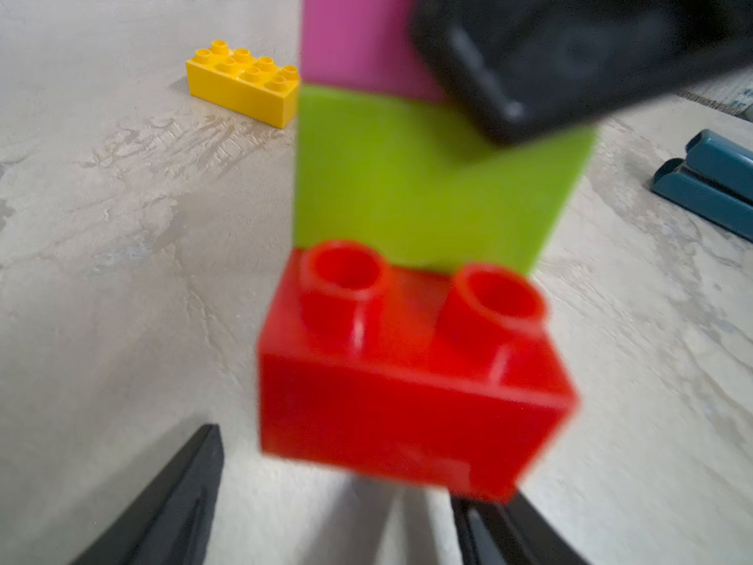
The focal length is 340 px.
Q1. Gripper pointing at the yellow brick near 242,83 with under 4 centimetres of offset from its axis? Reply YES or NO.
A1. NO.

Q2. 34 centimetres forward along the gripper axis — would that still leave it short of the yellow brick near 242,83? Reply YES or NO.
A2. NO.

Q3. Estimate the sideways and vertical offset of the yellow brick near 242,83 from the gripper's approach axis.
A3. Left by 5.4 centimetres and up by 7.9 centimetres.

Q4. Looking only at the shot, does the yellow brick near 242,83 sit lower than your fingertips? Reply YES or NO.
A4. NO.

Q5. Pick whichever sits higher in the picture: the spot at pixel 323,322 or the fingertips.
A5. The spot at pixel 323,322.

